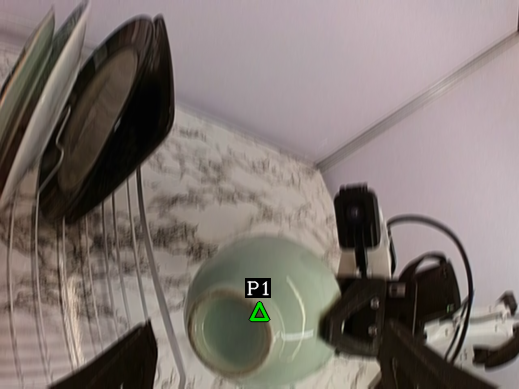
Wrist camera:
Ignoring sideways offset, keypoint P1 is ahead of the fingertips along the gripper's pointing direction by 3.0 centimeters.
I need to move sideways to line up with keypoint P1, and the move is 0.3 centimeters left.
